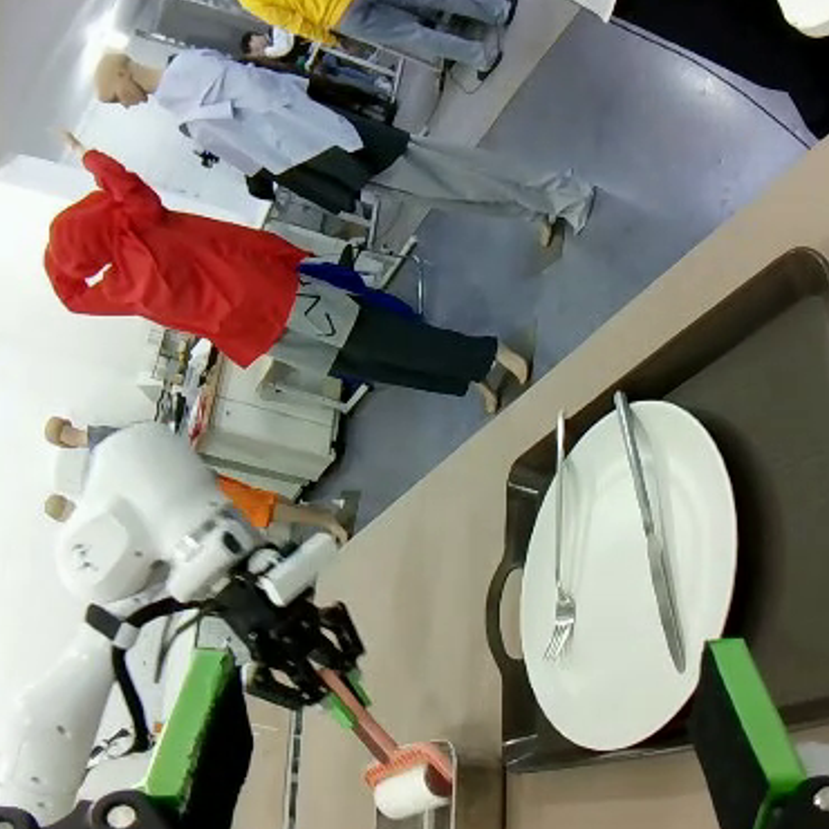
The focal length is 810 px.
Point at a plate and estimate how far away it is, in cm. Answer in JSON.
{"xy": [630, 574], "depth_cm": 58.5}
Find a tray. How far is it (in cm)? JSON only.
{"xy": [821, 462], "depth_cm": 46.0}
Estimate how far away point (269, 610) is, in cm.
68.2
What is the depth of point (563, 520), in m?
0.666
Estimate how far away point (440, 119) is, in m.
4.227
